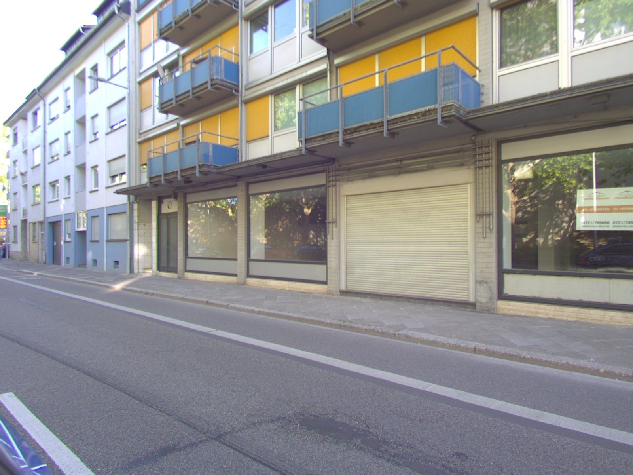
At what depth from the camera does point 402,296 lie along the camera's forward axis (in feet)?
30.2

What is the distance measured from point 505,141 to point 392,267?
11.8ft

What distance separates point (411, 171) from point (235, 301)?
17.8 feet

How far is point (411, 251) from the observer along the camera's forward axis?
9.08 meters

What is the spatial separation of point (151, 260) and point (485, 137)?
1607 cm

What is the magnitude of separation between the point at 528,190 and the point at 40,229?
33.5 meters

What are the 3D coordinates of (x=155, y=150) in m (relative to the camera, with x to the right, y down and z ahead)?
(-7.14, -3.76, 17.57)

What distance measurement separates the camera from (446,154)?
8.50 metres

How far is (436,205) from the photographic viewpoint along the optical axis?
8.70 meters

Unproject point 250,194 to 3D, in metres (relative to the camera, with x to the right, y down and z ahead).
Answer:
(-2.18, -1.38, 13.05)

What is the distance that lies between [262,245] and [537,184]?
8918 millimetres

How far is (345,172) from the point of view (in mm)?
10147

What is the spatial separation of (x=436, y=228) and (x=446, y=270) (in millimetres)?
921

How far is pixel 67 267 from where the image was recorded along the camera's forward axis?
2561 cm

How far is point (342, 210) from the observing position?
34.3 feet

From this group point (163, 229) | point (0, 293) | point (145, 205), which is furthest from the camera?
point (145, 205)

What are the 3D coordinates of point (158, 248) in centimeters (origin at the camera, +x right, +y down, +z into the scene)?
(-686, 47, 1720)

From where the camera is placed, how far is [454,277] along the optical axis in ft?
27.6

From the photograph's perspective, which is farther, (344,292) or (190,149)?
(190,149)

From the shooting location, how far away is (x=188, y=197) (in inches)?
619

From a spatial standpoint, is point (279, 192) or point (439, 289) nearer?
point (439, 289)

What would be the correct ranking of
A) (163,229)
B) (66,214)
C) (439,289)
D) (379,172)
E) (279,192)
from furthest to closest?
(66,214) > (163,229) > (279,192) > (379,172) > (439,289)

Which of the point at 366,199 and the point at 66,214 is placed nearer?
the point at 366,199
